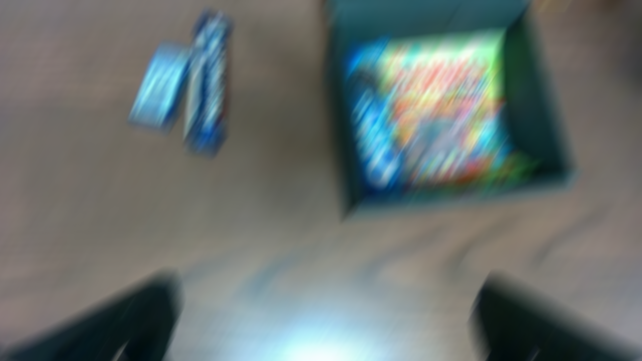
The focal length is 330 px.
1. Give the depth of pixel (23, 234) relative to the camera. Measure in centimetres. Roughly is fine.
~32 cm
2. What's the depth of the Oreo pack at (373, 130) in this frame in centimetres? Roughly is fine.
~32 cm
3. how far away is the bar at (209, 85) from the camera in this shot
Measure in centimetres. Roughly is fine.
~34 cm
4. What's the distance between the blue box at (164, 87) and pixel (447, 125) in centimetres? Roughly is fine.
~30 cm
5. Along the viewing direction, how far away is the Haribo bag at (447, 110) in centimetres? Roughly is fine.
~36 cm
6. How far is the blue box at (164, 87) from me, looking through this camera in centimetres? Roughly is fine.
~34 cm
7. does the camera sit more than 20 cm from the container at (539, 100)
yes
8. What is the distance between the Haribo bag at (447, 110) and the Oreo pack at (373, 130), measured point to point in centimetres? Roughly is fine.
~10 cm
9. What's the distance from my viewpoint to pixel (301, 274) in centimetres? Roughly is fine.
~33 cm
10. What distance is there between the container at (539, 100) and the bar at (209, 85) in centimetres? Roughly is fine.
~33 cm
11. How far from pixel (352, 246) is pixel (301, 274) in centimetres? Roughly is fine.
~6 cm
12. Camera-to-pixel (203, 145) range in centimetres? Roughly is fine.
~34 cm
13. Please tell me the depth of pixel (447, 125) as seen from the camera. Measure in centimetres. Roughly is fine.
~35 cm
